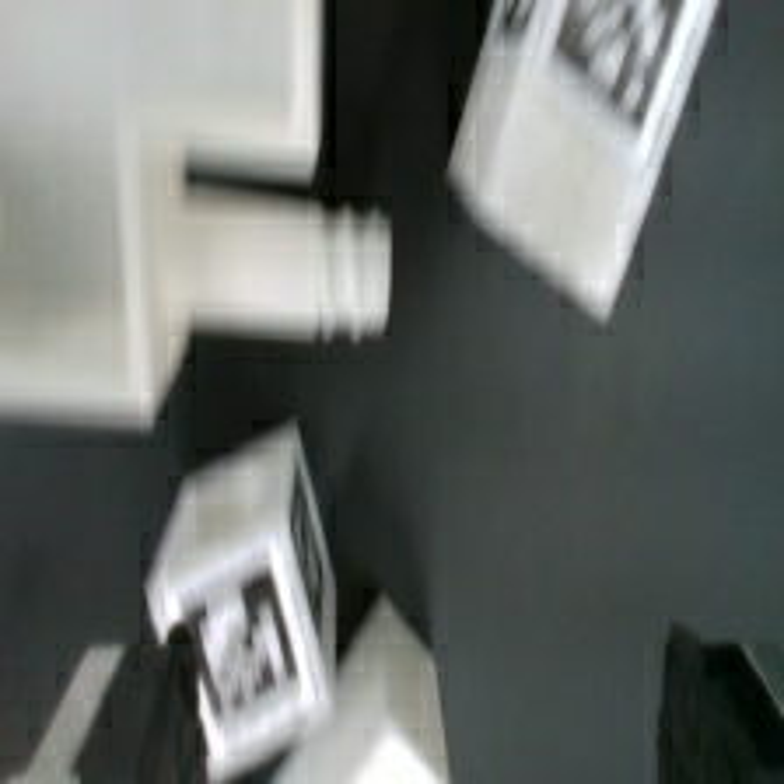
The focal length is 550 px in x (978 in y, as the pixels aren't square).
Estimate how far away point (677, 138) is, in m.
0.136
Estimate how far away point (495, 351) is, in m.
0.143
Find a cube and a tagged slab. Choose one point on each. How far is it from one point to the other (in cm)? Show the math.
Cube: pixel (239, 596), depth ≈ 11.7 cm
Tagged slab: pixel (579, 134), depth ≈ 10.4 cm
Offset across the image ≈ 8.5 cm
Depth offset = 11.7 - 10.4 = 1.3 cm
Straight-line distance = √(offset across the image² + depth offset²) = √(8.5² + 1.3²) = 8.6 cm
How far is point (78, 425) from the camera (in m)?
0.136
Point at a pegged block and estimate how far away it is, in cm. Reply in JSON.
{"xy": [299, 267], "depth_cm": 11.3}
